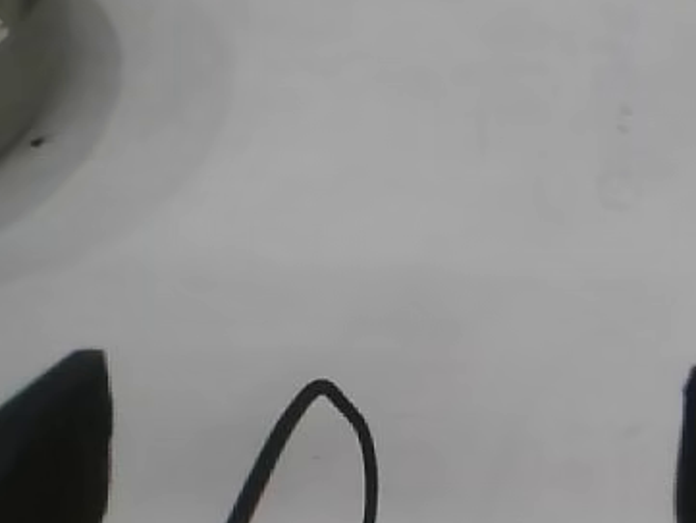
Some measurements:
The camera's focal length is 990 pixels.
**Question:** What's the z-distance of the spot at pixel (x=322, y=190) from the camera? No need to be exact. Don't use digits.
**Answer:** forty-two centimetres

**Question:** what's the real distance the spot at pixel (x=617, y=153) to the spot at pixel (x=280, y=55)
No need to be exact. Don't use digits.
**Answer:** seventeen centimetres

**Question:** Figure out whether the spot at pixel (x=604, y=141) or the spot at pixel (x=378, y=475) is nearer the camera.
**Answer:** the spot at pixel (x=378, y=475)

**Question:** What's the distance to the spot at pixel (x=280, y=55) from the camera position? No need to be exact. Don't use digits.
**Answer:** forty-eight centimetres

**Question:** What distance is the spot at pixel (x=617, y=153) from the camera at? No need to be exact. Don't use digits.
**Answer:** forty-three centimetres

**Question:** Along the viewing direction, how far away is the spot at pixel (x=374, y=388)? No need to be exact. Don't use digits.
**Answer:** thirty-six centimetres

